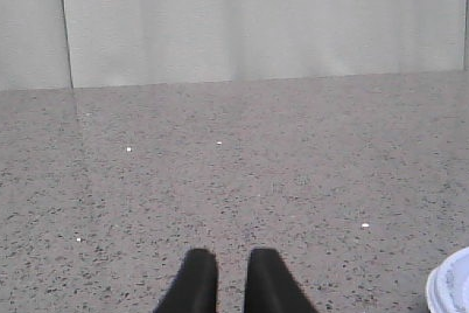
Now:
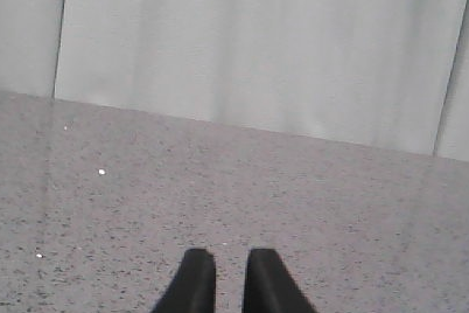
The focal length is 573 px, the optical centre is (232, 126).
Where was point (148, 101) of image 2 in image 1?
[164, 72]
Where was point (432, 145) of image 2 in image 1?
[461, 59]
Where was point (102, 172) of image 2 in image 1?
[129, 149]
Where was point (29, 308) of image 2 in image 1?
[75, 291]
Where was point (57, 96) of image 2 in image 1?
[76, 85]
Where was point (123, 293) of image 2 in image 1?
[164, 260]
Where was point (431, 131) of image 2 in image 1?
[457, 44]
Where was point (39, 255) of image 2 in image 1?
[78, 239]
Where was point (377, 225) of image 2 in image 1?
[413, 149]
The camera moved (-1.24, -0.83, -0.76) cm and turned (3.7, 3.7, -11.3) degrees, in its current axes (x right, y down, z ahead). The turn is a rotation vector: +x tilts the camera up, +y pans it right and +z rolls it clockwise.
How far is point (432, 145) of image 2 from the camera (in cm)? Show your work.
Match in image 1: (461, 59)
Lens distortion: small
Corrected for the turn = (461, 59) rotated by (-3.7, -3.7, 11.3) degrees = (424, 138)
Disparity in x = 424 - 432 = -8 px, too small to triangulate
Depth by eye ≈ 66.5 cm
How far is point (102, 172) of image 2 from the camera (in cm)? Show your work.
Match in image 1: (129, 149)
Lens distortion: small
Corrected for the turn = (129, 149) rotated by (-3.7, -3.7, 11.3) degrees = (84, 162)
Disparity in x = 84 - 102 = -18 px
Pixels from centre = 84 - 232 = -148 px
Depth = (focal length · move right - pixels from centre · move ahead) / disparity = (573 · (-1.24) - (-148) · (-0.76)) / (-18) = (-710.52 - 112.48) / (-18) = -823 / (-18) = 45.7 cm
